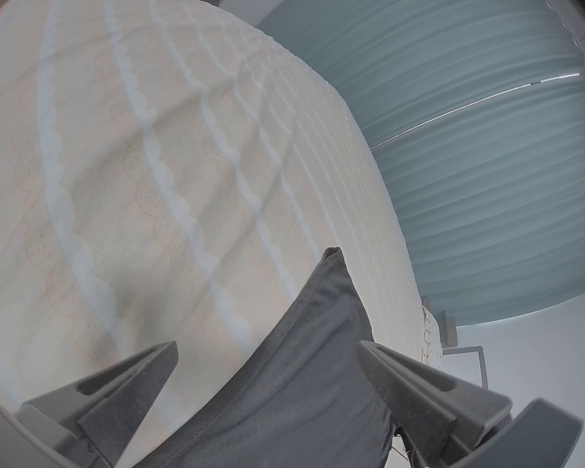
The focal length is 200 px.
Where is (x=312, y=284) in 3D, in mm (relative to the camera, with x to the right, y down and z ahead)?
(25, 61, 236)

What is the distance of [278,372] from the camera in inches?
6.04

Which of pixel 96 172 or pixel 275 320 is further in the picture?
pixel 275 320

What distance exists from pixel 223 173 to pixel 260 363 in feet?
0.57

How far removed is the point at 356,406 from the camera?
9.69 inches

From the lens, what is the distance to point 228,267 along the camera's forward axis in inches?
6.07

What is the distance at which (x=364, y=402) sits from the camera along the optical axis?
0.27 metres

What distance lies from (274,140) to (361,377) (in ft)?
1.30

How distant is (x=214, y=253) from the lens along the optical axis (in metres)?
0.15

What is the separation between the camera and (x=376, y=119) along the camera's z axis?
4.306 feet

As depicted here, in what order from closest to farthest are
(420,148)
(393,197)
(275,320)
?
(275,320)
(420,148)
(393,197)

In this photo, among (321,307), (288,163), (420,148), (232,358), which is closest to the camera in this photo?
(232,358)

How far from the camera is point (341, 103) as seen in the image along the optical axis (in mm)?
982

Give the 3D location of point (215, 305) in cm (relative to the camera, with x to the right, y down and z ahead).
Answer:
(-5.7, 5.3, 13.5)

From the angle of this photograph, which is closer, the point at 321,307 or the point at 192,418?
the point at 192,418

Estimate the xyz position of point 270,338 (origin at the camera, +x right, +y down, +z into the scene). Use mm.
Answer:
(-18, 95, 163)

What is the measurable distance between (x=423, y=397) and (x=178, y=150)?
0.21m

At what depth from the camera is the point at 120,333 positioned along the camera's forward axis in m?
0.08

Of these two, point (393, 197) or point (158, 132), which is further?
point (393, 197)

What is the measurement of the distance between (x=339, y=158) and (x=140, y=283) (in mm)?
518

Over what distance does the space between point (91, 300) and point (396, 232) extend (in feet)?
3.61

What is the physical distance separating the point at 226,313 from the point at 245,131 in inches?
8.08

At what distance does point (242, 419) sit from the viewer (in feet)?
0.36
